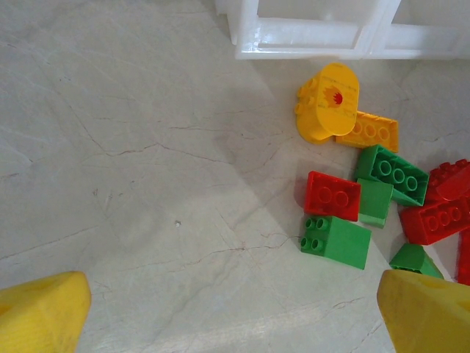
Which side of the green brick at (332, 238) do I put my fingers on to slide it closer to the gripper, left or right, in the camera view?
Answer:
Right.
Holding the gripper still, which way must the rounded yellow block at (328, 97) be shifted, right or left as the camera sees it, to end up at the gripper?
Answer:
Left.
To hide the green lego at (379, 165), which half of the photo should you cover, the right or left?
Answer:
Right.
From the camera's perspective, should a hand pushing the green lego at (379, 165) sideways toward the gripper start on its left or right side?
Answer:
Right.
